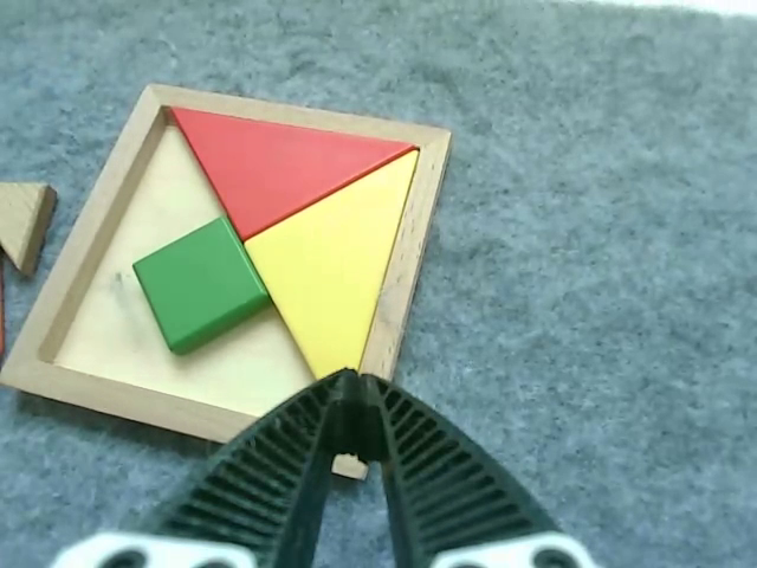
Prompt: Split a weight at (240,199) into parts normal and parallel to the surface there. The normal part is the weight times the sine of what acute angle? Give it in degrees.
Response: 89°

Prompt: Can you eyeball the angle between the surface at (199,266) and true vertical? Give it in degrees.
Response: 89°

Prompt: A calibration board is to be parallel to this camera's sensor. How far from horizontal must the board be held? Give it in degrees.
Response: 24°

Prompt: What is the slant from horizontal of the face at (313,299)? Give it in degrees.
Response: 2°

